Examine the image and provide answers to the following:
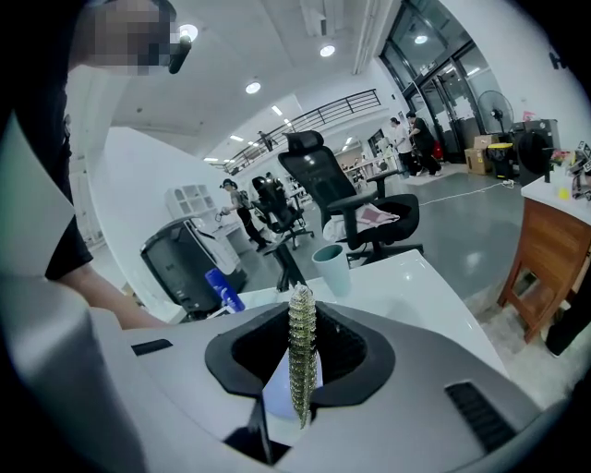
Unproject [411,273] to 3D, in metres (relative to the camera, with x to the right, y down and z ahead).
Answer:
(0.268, 0.096, 0.288)

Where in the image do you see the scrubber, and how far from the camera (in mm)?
[299,343], 81 mm

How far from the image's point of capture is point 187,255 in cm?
107.3

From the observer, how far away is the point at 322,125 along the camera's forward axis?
164.41 inches

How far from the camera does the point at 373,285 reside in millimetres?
322

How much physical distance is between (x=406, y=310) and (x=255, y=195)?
1821 millimetres

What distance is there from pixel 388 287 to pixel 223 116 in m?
5.85

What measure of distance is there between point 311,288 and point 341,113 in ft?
18.94

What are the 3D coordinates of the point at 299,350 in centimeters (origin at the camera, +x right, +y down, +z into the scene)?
(-0.2, 8.1, 8.1)

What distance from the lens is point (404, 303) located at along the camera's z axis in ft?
0.78

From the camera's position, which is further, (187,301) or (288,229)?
(288,229)

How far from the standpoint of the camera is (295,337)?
82 millimetres

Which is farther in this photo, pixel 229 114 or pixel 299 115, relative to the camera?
pixel 299 115

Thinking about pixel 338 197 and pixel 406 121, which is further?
pixel 406 121

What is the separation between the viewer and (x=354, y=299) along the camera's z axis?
0.31 m

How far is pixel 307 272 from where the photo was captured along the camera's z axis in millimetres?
1413

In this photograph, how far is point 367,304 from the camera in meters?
0.28

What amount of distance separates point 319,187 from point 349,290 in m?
0.66
